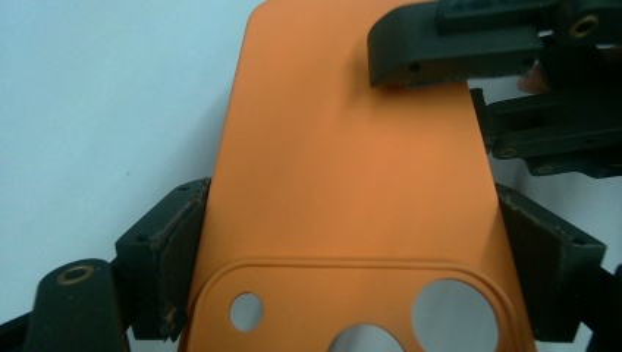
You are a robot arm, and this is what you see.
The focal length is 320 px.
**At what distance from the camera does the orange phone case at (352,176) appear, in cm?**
7.6 cm.

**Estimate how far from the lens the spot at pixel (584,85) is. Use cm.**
12.3 cm.

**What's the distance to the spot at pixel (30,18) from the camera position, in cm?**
20.1 cm.

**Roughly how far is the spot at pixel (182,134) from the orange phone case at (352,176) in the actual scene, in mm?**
129 mm.

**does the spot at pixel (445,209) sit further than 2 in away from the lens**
Yes.

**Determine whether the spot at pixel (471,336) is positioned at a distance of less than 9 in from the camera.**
Yes.

